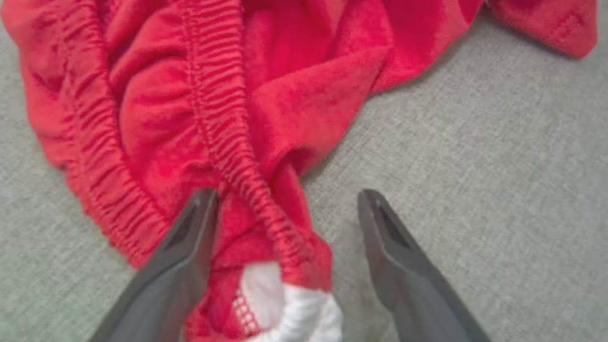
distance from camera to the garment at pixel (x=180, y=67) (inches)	4.1
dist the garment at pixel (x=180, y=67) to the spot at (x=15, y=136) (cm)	6.7
